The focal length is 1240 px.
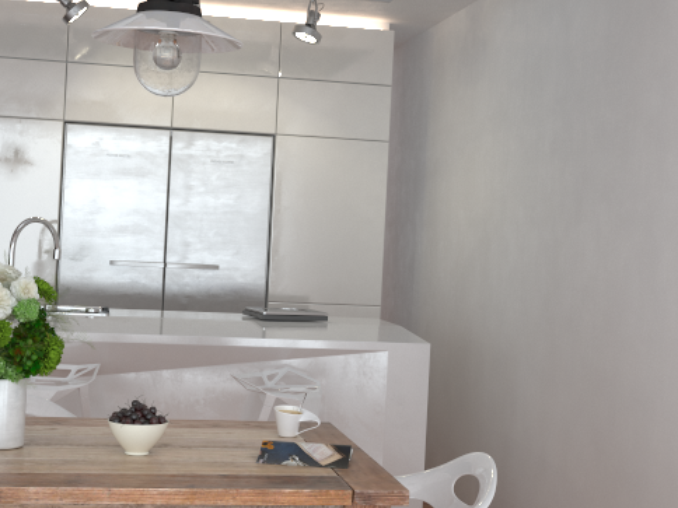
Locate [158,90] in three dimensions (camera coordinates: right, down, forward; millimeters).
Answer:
(-441, -401, 3036)

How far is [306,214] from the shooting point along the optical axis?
681 centimetres

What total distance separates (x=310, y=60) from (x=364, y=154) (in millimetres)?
595

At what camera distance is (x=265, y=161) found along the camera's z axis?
677cm

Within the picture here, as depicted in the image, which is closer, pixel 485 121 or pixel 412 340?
pixel 412 340

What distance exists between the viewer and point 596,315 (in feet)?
15.1

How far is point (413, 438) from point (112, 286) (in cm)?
231

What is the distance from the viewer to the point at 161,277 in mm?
6673

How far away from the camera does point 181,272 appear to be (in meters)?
6.69

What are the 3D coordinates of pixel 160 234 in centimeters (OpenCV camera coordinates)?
(-96, -11, 667)

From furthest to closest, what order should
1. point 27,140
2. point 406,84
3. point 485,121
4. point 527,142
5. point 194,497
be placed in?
point 406,84, point 27,140, point 485,121, point 527,142, point 194,497

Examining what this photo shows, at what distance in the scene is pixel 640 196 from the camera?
4.25 metres

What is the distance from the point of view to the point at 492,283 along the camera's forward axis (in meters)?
5.80

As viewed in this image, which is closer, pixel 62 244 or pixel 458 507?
pixel 458 507

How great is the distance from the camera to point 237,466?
2892 millimetres

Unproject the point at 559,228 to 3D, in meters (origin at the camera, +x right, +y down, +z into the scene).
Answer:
(0.89, -0.10, 4.99)

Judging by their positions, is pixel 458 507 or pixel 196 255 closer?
pixel 458 507

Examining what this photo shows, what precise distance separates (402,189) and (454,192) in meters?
1.13

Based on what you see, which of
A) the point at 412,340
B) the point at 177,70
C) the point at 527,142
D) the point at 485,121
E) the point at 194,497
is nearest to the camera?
the point at 194,497

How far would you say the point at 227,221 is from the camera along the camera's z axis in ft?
22.1

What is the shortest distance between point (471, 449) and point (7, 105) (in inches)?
117

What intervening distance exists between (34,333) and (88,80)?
3792mm

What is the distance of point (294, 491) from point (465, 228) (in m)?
3.72
